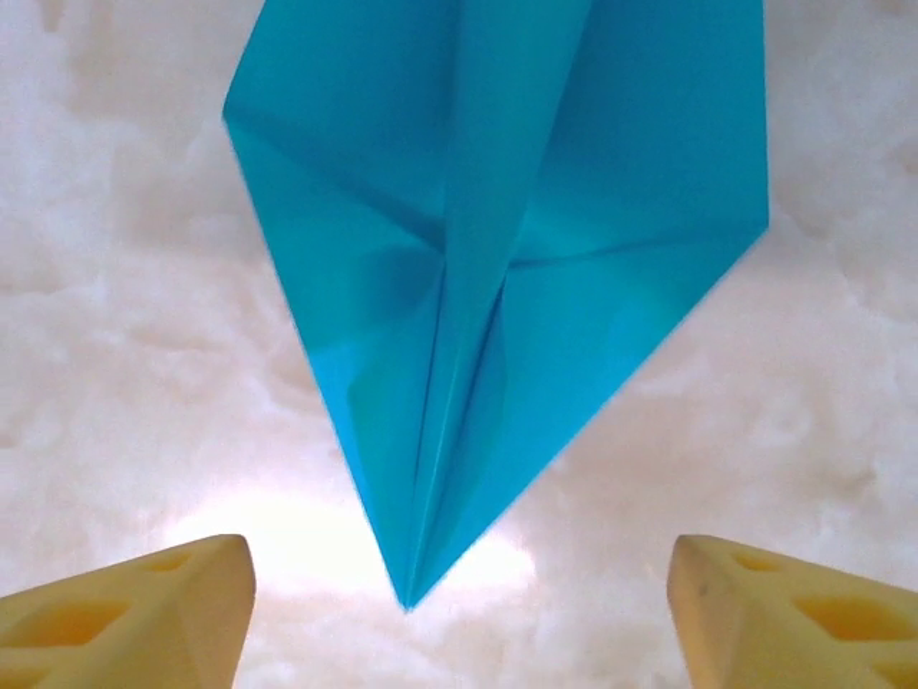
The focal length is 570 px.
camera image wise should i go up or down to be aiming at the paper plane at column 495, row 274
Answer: up
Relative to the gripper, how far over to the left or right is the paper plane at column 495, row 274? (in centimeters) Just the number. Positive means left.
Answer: -0.8
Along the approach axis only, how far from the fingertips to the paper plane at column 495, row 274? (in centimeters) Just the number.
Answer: 5.8
